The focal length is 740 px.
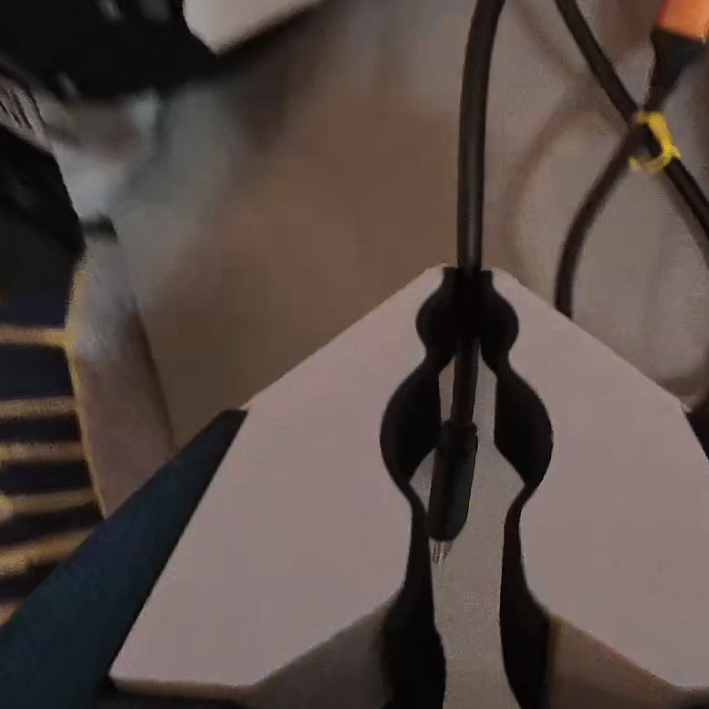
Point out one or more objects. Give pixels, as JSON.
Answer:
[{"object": "thin black usb-c cable", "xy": [472, 127]}]

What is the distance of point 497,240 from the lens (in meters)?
0.231

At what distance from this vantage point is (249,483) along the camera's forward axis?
0.089 metres

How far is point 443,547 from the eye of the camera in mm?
244

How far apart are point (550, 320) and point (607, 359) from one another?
0.49 inches

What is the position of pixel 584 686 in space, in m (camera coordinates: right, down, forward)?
(0.022, 0.031, 0.067)

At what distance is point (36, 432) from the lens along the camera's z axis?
35.3 centimetres

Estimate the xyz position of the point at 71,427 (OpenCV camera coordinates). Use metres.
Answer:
(-0.122, 0.033, 0.359)

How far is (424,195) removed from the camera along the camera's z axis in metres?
0.253

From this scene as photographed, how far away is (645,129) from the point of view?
185 millimetres

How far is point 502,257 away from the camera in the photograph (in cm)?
23.0

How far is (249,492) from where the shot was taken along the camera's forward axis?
88 mm
